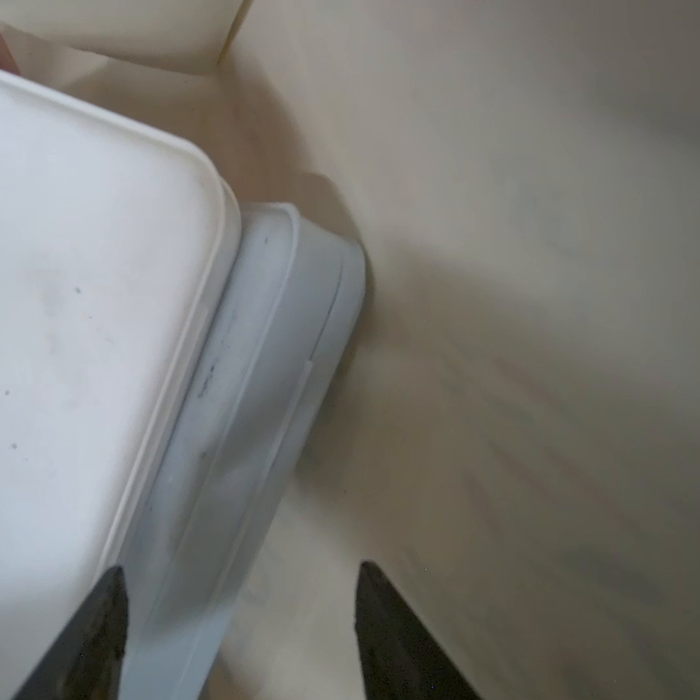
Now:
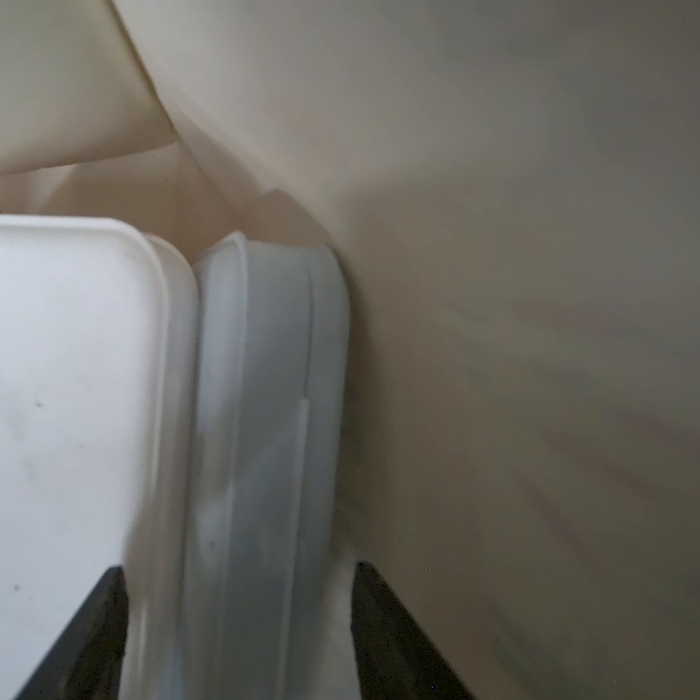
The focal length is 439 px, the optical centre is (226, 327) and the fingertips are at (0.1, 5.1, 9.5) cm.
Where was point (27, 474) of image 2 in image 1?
[51, 349]
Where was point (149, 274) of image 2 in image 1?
[212, 208]
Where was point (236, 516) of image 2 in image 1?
[229, 436]
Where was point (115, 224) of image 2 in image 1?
[195, 150]
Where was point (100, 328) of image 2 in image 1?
[155, 240]
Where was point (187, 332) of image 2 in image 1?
[225, 270]
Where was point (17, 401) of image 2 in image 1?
[59, 281]
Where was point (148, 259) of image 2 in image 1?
[216, 194]
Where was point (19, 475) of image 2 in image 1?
[42, 348]
